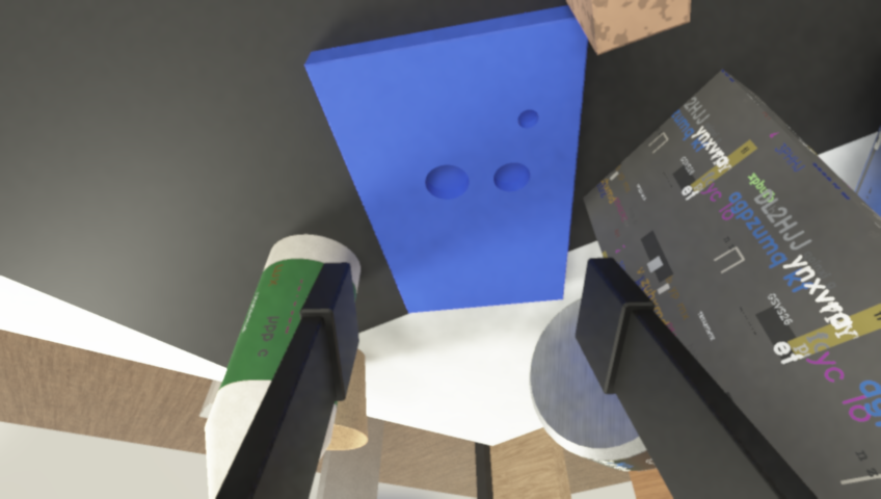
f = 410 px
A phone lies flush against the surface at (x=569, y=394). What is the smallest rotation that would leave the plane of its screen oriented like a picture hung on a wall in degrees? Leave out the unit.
0
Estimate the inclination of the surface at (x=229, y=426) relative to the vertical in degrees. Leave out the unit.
23
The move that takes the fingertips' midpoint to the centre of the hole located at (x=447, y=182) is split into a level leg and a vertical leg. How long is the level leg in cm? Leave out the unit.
1
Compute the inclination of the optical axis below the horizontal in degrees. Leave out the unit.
41
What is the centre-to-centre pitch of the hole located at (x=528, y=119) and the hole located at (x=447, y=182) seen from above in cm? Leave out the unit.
4
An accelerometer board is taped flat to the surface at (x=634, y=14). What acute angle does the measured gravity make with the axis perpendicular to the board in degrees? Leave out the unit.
0
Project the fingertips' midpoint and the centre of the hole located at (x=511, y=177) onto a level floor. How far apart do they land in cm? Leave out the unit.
2
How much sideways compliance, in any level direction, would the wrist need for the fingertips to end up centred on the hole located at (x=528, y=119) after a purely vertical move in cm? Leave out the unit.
3
